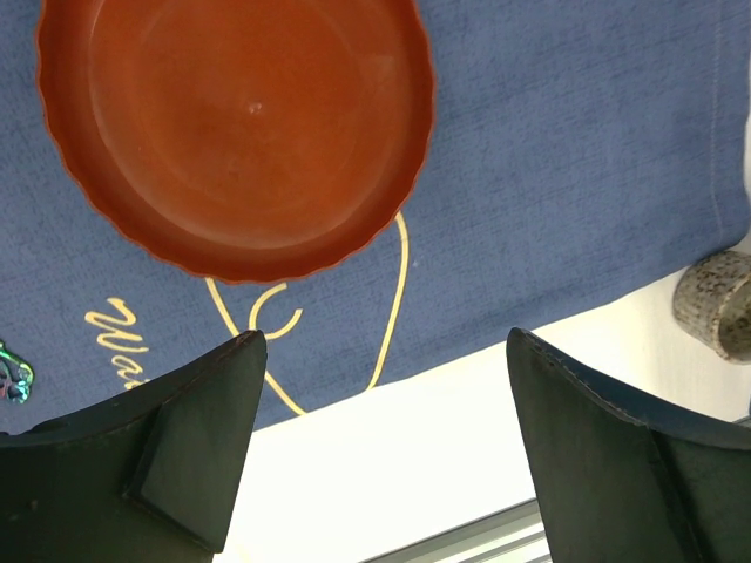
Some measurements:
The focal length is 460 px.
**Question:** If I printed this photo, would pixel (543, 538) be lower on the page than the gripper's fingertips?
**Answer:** Yep.

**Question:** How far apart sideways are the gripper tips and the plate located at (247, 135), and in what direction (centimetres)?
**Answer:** 6.9cm to the left.

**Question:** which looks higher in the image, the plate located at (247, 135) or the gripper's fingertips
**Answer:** The plate located at (247, 135).

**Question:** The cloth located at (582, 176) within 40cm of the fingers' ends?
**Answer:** Yep.

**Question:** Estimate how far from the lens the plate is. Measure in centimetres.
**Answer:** 22.8cm.

